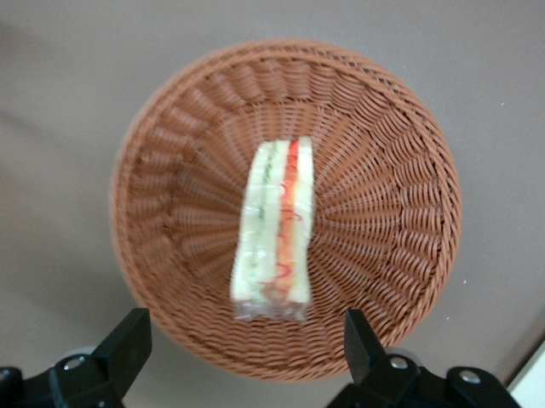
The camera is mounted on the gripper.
Prompt: Could you estimate how far the spot at pixel x=450, y=24 is from the camera in millimetres? Reply in plain English.
Response: In camera coordinates, the spot at pixel x=450, y=24 has a depth of 280 millimetres.

Prompt: How much distance separates the camera from the spot at pixel x=117, y=229 in millimetres? Reply in plain English.
Response: In this image, the depth of the spot at pixel x=117, y=229 is roughly 277 millimetres.

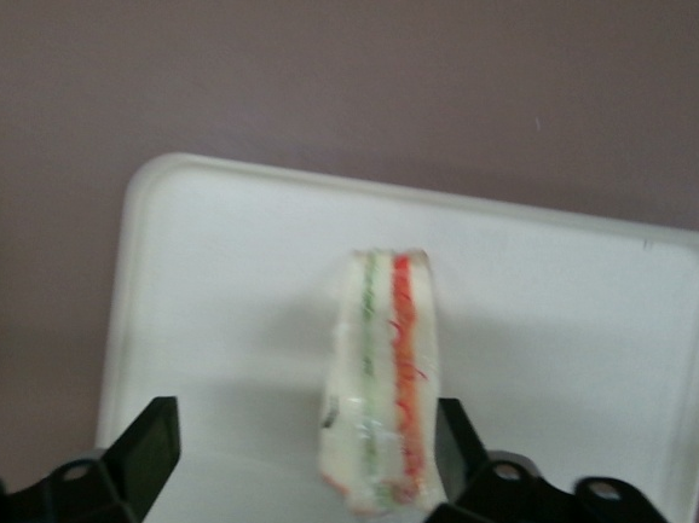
Prompt: Could you estimate how far the spot at pixel x=577, y=245 is from the camera in millimetres? Reply in plain English.
Response: In camera coordinates, the spot at pixel x=577, y=245 has a depth of 294 millimetres.

Prompt: How much distance separates the camera from the spot at pixel x=174, y=121 in millimetres? Reply in plain English.
Response: In this image, the depth of the spot at pixel x=174, y=121 is roughly 289 millimetres.

